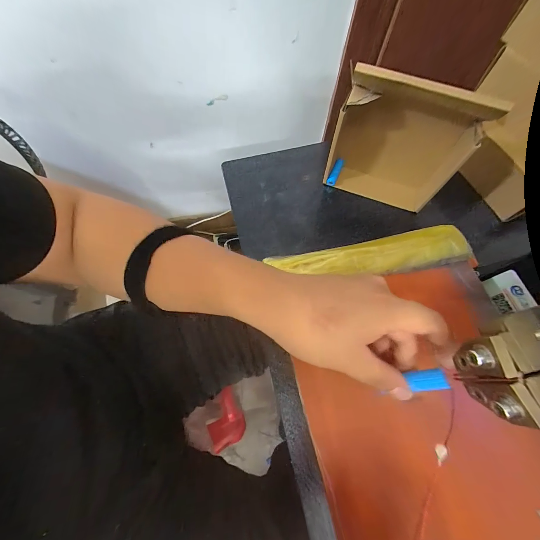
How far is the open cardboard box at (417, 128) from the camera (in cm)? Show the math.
Edges: (350, 68), (509, 111)
Physical size ~ 23.1 cm
Size in the image = sqrt((509 - 350)**2 + (111 - 68)**2) = 165 px
Focal length ~ 250 px
Distance from the camera = focal length * physical size / size in the image = 250 * 23.1 / 165 = 35.0 cm
